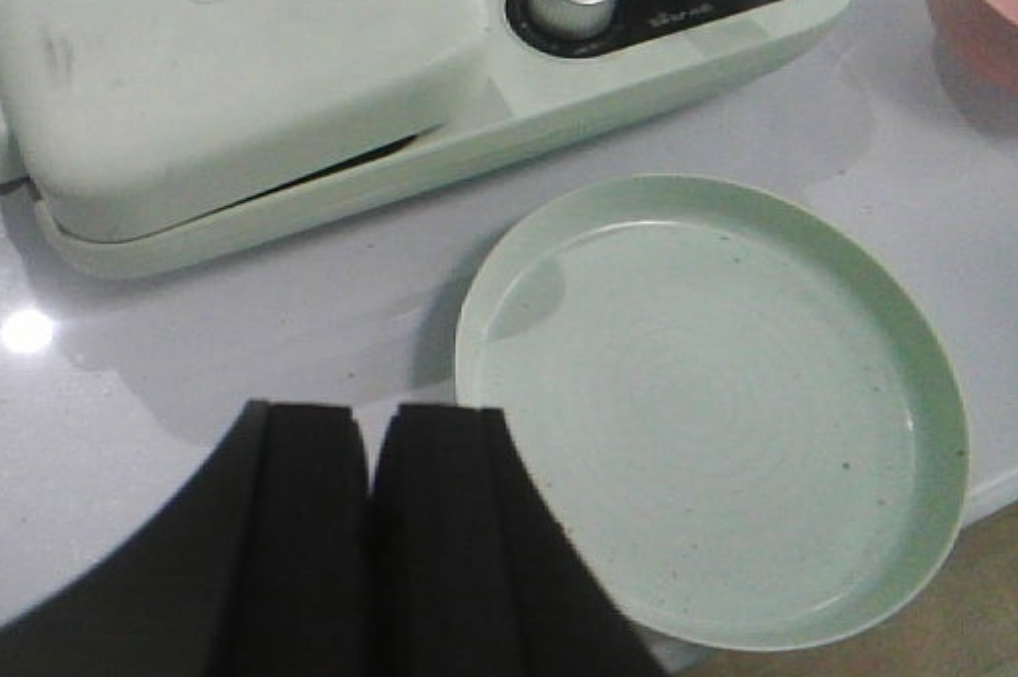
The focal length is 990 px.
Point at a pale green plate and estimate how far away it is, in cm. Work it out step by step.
Pixel: (730, 401)
Edge pixels: (567, 196), (888, 613)
Size in the image = √((888 − 567)² + (613 − 196)²) = 526 px
Real size ≈ 18.3 cm
Depth = focal length × real size ÷ size in the image = 990 × 18.3 ÷ 526 = 34.4 cm
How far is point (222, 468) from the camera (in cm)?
9.8
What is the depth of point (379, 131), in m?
0.343
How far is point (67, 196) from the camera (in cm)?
31.8
